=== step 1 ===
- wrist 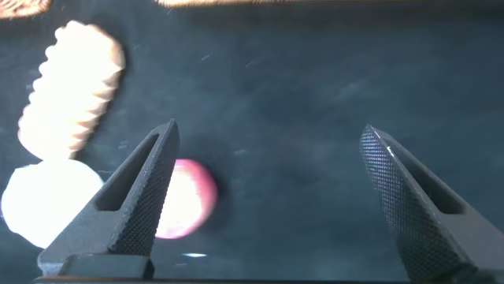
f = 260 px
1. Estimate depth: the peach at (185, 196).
Around 22.7 cm.
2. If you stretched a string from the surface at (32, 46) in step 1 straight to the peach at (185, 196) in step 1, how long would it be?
roughly 24.3 cm
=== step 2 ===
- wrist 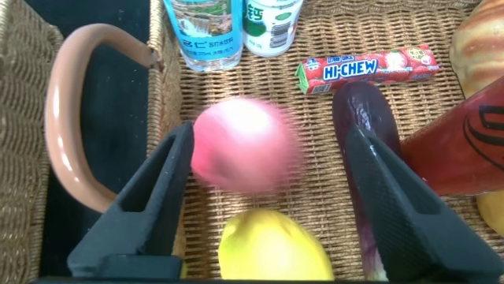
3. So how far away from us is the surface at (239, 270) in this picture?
15.6 cm from the camera.
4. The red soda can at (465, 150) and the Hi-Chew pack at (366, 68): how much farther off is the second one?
Depth difference is 8.7 cm.
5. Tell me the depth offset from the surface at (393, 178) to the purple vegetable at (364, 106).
Approximately 9.5 cm.
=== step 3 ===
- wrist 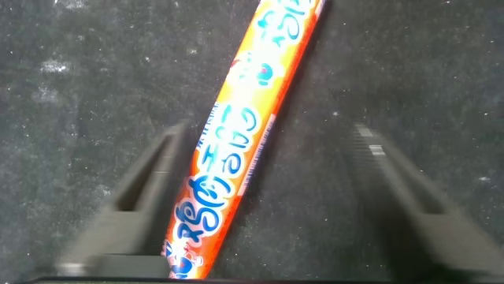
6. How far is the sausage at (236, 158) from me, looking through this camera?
That's 11.3 cm.
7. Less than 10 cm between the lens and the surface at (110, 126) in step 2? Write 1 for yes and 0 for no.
0
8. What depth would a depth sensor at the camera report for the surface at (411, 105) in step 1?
Around 22.9 cm.
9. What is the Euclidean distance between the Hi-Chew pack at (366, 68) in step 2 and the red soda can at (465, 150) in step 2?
11.4 cm or so.
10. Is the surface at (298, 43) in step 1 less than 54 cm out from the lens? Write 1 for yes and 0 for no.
1
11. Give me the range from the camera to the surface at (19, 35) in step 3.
Close to 13.6 cm.
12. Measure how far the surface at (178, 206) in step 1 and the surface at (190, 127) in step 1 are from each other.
Best guess: 8.4 cm.
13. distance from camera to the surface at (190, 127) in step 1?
The camera is 26.8 cm from the surface at (190, 127) in step 1.
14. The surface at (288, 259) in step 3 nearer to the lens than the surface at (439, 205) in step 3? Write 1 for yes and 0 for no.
0
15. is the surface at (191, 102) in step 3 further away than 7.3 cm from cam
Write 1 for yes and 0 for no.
1
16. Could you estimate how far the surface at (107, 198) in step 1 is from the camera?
Depth: 8.5 cm.
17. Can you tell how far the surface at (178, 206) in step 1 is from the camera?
The surface at (178, 206) in step 1 sits about 22.5 cm away.
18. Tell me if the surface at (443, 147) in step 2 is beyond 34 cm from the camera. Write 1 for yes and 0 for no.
0
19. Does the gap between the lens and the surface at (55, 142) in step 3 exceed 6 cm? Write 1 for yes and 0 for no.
1
